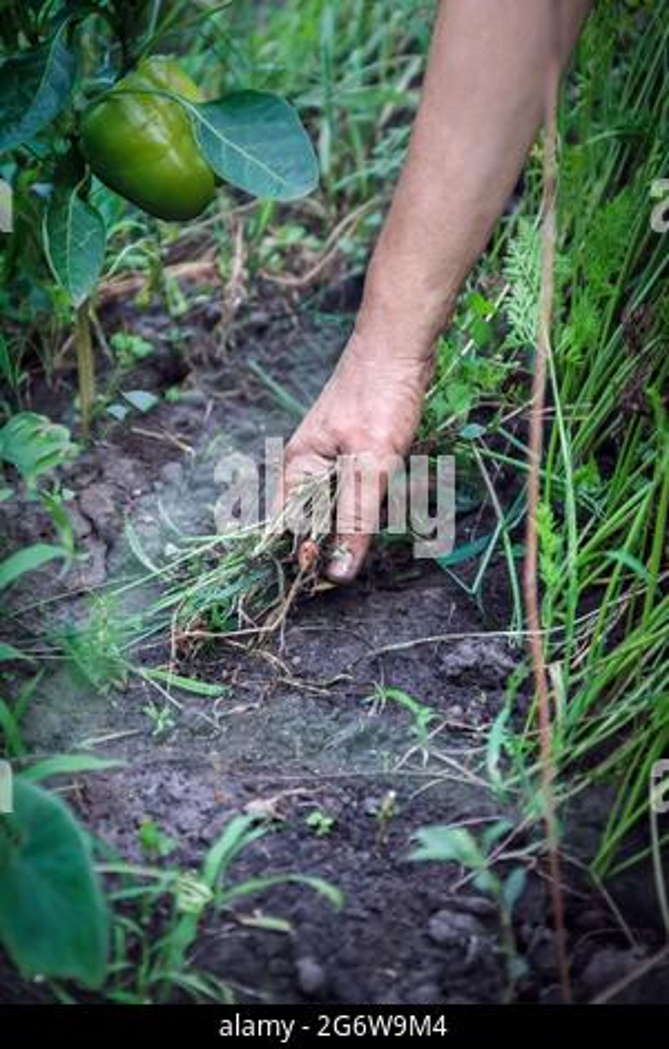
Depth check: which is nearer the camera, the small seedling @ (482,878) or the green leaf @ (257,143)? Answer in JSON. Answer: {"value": "small seedling"}
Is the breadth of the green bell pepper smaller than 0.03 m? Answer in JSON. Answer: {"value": false}
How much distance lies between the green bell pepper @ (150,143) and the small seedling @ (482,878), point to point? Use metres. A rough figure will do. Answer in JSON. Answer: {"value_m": 0.5}
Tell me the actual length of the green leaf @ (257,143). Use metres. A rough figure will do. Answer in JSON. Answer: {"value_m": 0.1}
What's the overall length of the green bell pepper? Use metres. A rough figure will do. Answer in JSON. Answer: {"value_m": 0.1}
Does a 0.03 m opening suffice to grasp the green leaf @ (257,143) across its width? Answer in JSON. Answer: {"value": false}
